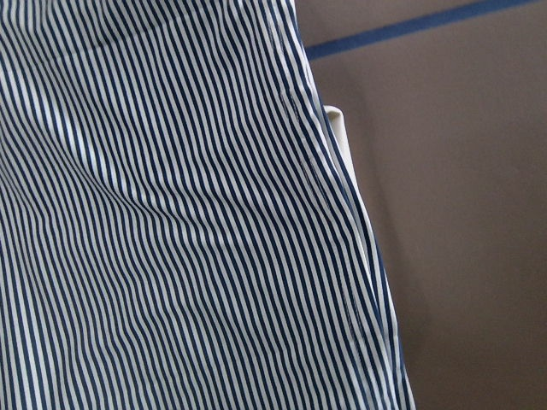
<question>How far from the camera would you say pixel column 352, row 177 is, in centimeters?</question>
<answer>26.8 centimeters</answer>
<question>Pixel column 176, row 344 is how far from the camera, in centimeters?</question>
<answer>29.1 centimeters</answer>
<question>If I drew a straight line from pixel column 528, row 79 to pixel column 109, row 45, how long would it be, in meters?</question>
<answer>0.296 meters</answer>
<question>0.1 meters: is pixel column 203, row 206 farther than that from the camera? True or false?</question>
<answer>true</answer>
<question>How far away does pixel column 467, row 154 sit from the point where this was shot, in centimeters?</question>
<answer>26.7 centimeters</answer>
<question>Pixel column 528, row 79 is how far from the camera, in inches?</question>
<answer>10.2 inches</answer>
